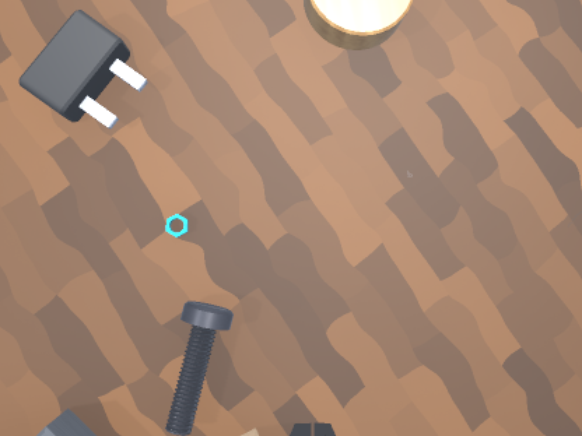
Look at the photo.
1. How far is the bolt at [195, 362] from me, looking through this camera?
approx. 26.2 centimetres
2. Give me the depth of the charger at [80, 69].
approx. 25.9 centimetres
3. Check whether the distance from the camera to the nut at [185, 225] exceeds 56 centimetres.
nope
